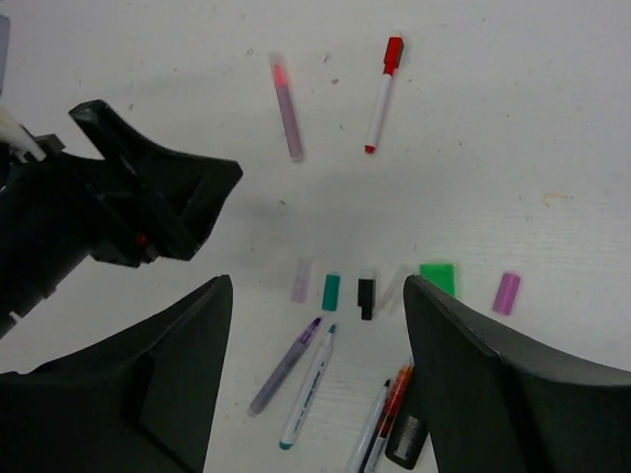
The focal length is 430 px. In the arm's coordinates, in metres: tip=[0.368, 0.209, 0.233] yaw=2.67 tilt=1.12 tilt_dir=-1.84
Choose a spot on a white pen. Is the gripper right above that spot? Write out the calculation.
White pen: pixel (320, 362)
Spot straight below the gripper: (424, 289)
Gap right in the picture ≈ -0.089 m
Gap up in the picture ≈ -0.060 m
Picture right, in the arm's axes = (cos(yaw), sin(yaw)) = (cos(2.67), sin(2.67)) = (-0.891, 0.454)
Picture up, in the arm's axes = (-sin(yaw), cos(yaw)) = (-0.454, -0.891)
Move = gap right × picture right + gap up × picture up = -0.089 × (-0.891, 0.454) + (-0.060) × (-0.454, -0.891) = (0.107, 0.013) m
Target = tip + move = (0.368, 0.209) + (0.107, 0.013) = (0.475, 0.222) m
Length of the move = √(0.107² + 0.013²) = 0.108 m
Lined up (within 0.02 m)? 0.108 ≥ 0.02, so no
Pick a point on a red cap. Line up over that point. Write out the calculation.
Red cap: pixel (396, 44)
Spot straight below the gripper: (424, 289)
Gap right in the picture ≈ -0.012 m
Gap up in the picture ≈ 0.212 m
Picture right, in the arm's axes = (cos(yaw), sin(yaw)) = (cos(2.67), sin(2.67)) = (-0.891, 0.454)
Picture up, in the arm's axes = (-sin(yaw), cos(yaw)) = (-0.454, -0.891)
Move = gap right × picture right + gap up × picture up = -0.012 × (-0.891, 0.454) + 0.212 × (-0.454, -0.891) = (-0.086, -0.194) m
Target = tip + move = (0.368, 0.209) + (-0.086, -0.194) = (0.282, 0.015) m
Length of the move = √((-0.086)² + (-0.194)²) = 0.212 m
Already lined up (within 0.02 m)? 0.212 ≥ 0.02, so no
